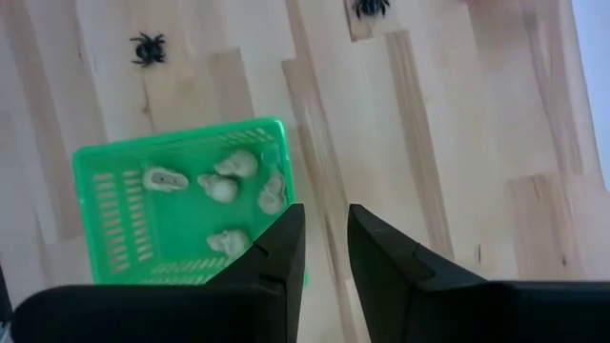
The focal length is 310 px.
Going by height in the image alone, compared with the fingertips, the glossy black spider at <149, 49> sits higher.
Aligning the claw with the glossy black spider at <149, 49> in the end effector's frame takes 13.8 cm left and 6.0 cm up.
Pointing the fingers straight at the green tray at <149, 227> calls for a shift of 14.0 cm left and 8.2 cm down.
